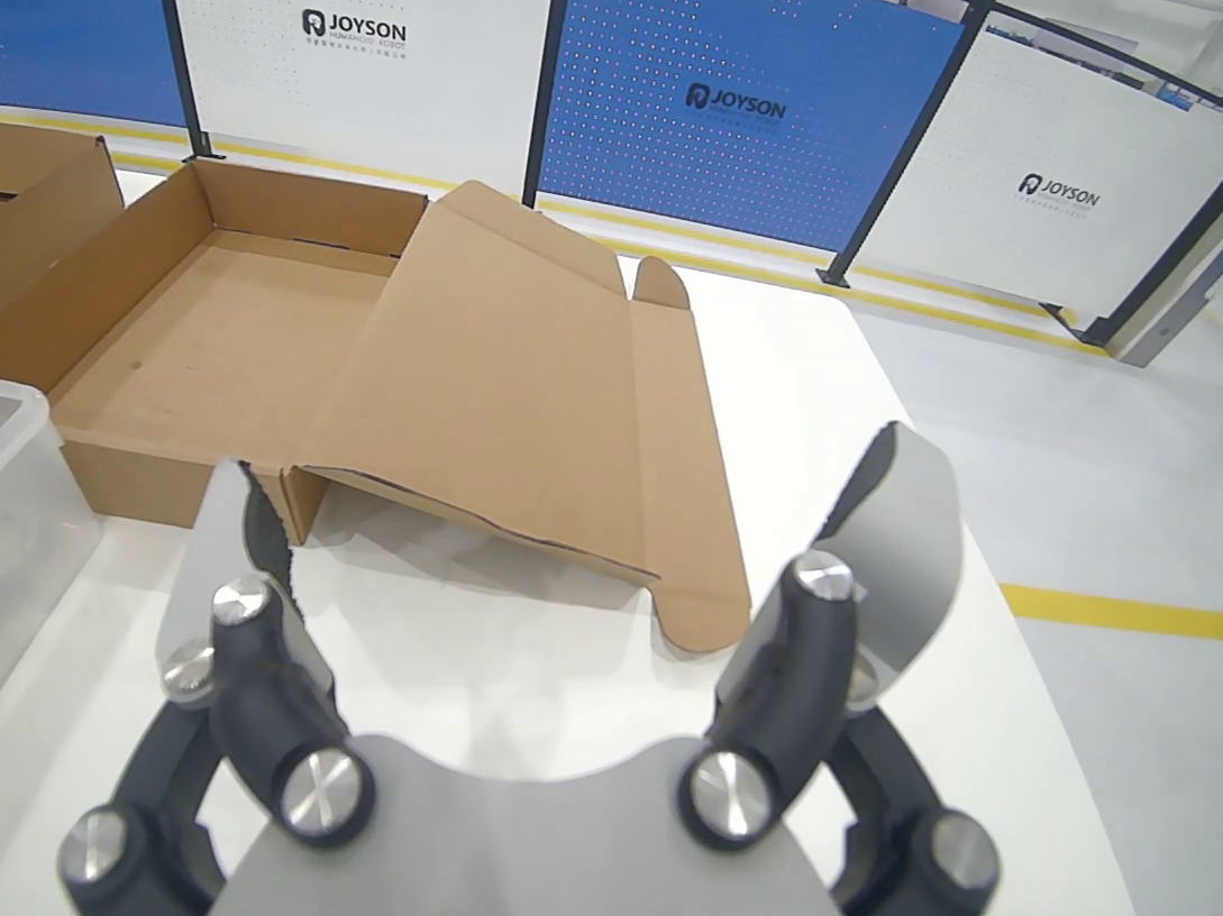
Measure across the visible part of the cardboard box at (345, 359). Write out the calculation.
Actual size ≈ 48.0 cm
Opposite edges: (31, 286), (717, 447)
Size in pixels = sqrt((717 - 31)^2 + (447 - 286)^2) = 705 px
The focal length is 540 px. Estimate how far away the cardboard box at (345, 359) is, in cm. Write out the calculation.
Depth = focal length * actual size / size in pixels = 540 * 48.0 / 705 = 36.8 cm
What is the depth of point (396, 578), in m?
0.30
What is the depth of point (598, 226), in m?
2.38
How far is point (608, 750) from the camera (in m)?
0.25
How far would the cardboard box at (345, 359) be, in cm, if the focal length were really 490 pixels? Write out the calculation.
Depth = focal length * actual size / size in pixels = 490 * 48.0 / 705 = 33.4 cm
